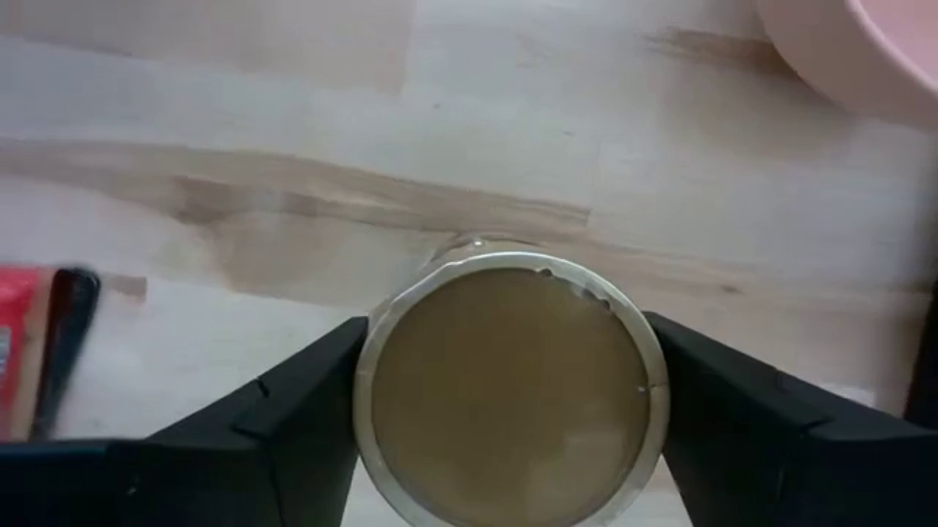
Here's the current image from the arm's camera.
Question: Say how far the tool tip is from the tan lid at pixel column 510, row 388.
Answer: About 2.3 cm

